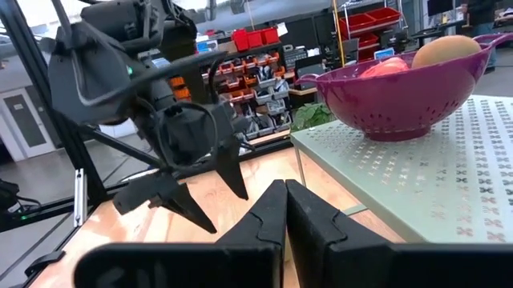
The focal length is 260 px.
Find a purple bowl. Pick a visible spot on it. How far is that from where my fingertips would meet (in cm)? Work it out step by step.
Where the fingertips would meet: at (282, 189), depth ≈ 10.9 cm
Purple bowl: at (401, 95), depth ≈ 20.6 cm
Forward = object depth − fingertip depth = 20.6 − 10.9 = 9.7 cm
Right of the fingertips ≈ 10.4 cm
Down from the fingertips ≈ -5.8 cm
Total distance = √(forward² + right² + down²) = √(9.7² + 10.4² + (-5.8)²) = 15.4 cm
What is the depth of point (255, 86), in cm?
231.2
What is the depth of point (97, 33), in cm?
20.7
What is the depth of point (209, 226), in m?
0.298
